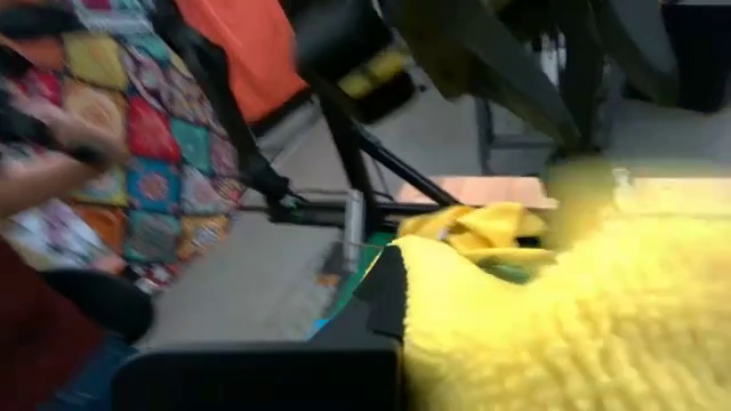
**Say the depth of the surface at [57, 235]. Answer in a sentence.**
From the lens, the surface at [57, 235] is about 1.85 metres away.

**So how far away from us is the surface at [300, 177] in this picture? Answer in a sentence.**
The surface at [300, 177] is at a depth of 2.83 metres.

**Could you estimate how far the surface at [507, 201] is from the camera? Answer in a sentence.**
The surface at [507, 201] has a depth from the camera of 0.74 metres.

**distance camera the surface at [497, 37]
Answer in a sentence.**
The depth at the surface at [497, 37] is 0.14 metres.

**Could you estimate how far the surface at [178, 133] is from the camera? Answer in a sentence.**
The surface at [178, 133] has a depth from the camera of 2.47 metres.

